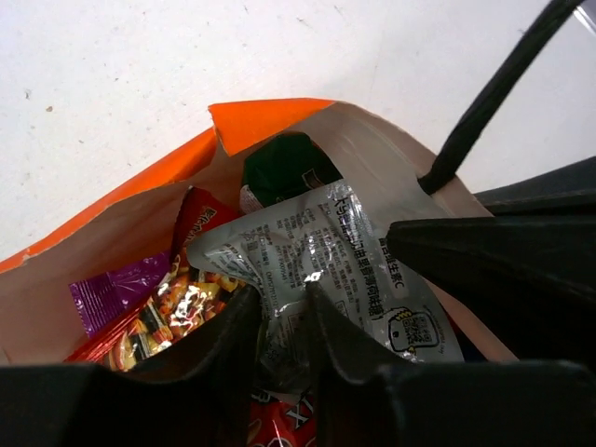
Q1. Tell me how far into the scene the spot at (530, 118) sits, measured from the camera. In m, please. Just the number.
A1. 0.385

Q2. Distance of the spot at (115, 358) from the lens, in m? Just the number.
A2. 0.153

Q3. Could you estimate how far the spot at (308, 291) is from the camera, in m? Just the number.
A3. 0.132

Q4. Between the spot at (217, 234) and the spot at (44, 228), how far is it, in m? Just the number.
A4. 0.282

Q5. How much is the distance from the spot at (115, 358) to the spot at (351, 53), in m? Just the number.
A5. 0.359

Q6. What's the camera depth reading for the spot at (351, 53), in m? Just the number.
A6. 0.385

Q7. Determine whether the spot at (44, 228) or the spot at (217, 234) is closer to the camera.
A7. spot at (217, 234)

Q8. Let me check the distance from the spot at (530, 118) to the spot at (43, 28). In m, please. Just the number.
A8. 0.520

